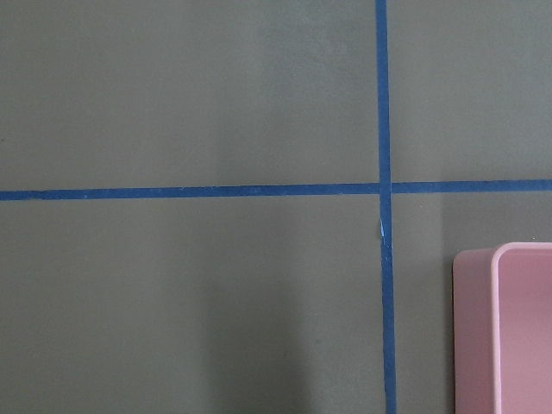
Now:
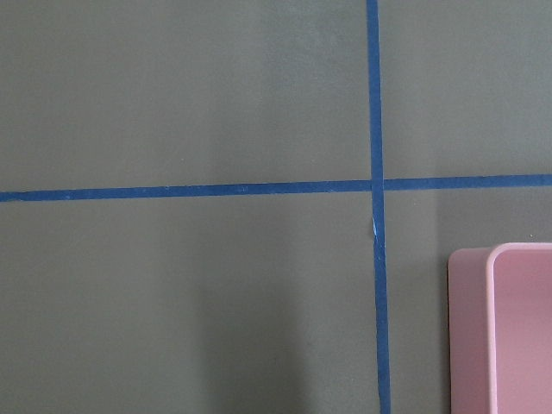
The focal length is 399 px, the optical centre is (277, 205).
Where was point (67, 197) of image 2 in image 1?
[85, 197]
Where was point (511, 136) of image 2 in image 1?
[514, 143]
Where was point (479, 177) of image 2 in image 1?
[484, 181]
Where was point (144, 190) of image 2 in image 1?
[159, 190]
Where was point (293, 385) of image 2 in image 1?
[302, 381]
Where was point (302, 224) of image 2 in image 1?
[312, 225]
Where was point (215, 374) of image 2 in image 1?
[225, 370]
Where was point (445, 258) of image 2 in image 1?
[450, 258]
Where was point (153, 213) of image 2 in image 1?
[167, 212]
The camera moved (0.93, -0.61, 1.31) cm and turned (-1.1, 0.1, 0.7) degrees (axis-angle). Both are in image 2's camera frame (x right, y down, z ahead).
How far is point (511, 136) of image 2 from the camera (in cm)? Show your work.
Same point in image 1: (514, 143)
Lens distortion: small
Without the rotation = (514, 143) rotated by (1.1, -0.1, -0.7) degrees = (513, 132)
Disparity in y = 132 - 136 = -4 px, too small to triangulate
Estimated depth ≈ 34.5 cm
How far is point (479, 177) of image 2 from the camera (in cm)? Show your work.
Same point in image 1: (484, 181)
Lens distortion: small
Without the rotation = (484, 181) rotated by (1.1, -0.1, -0.7) degrees = (483, 171)
Disparity in y = 171 - 177 = -6 px, too small to triangulate
Estimated depth ≈ 34.6 cm
